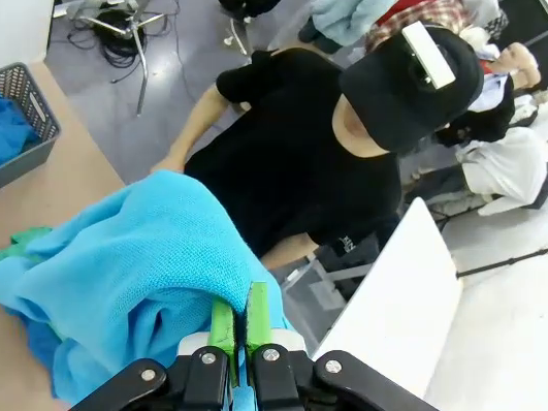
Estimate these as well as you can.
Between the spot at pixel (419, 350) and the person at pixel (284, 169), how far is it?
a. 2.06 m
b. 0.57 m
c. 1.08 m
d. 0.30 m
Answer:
c.
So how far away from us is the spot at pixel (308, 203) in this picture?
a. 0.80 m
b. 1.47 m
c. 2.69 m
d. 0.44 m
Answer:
a.
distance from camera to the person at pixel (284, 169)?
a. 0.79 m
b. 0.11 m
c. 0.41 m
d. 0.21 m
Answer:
a.
